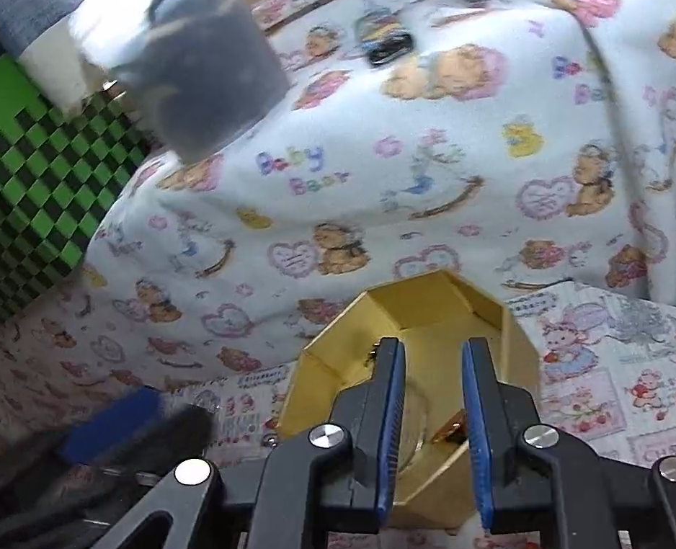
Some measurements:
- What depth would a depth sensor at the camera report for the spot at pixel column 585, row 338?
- 20.0 cm
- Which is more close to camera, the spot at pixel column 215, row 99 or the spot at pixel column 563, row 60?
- the spot at pixel column 563, row 60
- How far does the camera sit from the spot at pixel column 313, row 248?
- 23.3 cm
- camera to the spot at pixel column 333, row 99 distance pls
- 17.9 cm
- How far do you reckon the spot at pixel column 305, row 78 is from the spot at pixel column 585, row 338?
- 20.1 cm
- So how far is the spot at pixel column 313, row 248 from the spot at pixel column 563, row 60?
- 15.2 cm
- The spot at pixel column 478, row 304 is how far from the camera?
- 21.6 cm
